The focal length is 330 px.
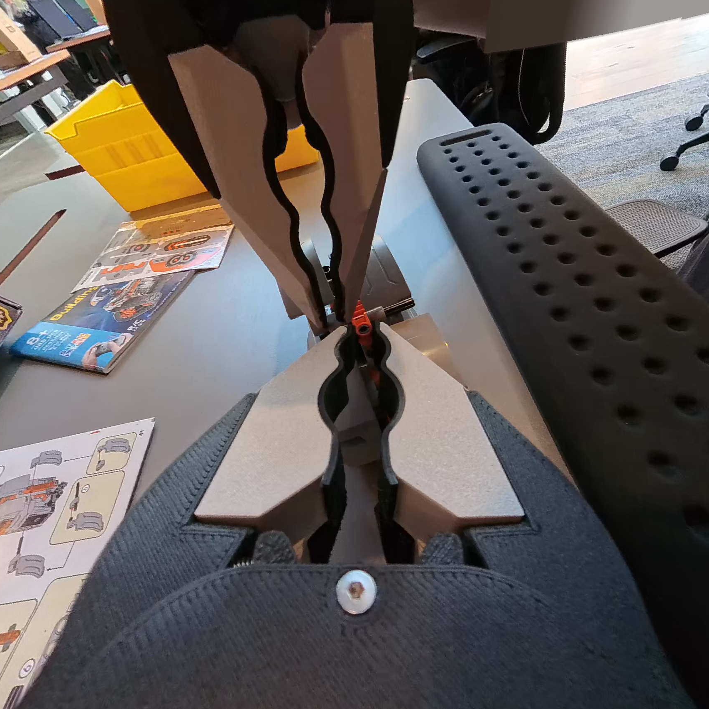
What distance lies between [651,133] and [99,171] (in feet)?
7.340

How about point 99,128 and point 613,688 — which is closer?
point 613,688

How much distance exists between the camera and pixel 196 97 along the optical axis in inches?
4.38

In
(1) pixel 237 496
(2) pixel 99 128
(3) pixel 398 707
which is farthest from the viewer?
(2) pixel 99 128

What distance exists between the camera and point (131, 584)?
2.19 inches

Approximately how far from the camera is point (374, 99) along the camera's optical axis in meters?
0.116

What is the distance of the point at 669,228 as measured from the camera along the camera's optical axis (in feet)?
1.213

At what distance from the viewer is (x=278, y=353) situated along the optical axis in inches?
9.52

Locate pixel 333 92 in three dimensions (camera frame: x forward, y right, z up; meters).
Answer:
(0.114, -0.006, 0.087)

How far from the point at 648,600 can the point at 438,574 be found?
4.82 inches

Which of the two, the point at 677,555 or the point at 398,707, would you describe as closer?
the point at 398,707

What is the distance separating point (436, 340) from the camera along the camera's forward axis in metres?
0.147

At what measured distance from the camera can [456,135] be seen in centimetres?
34.9

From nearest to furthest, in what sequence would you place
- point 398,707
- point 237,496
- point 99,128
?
point 398,707 < point 237,496 < point 99,128

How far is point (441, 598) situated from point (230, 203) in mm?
131

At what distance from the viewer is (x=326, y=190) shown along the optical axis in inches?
5.25

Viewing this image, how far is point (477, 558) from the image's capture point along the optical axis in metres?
0.057

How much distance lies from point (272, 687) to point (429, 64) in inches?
44.37

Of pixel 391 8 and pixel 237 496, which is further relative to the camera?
pixel 391 8

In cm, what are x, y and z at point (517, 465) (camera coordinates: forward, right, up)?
(7.2, 3.6, -2.5)

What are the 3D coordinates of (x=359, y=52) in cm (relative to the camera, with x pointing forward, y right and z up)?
(11.0, 0.2, 9.8)

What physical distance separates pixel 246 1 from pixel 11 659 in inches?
10.81

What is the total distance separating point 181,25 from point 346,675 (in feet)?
0.526
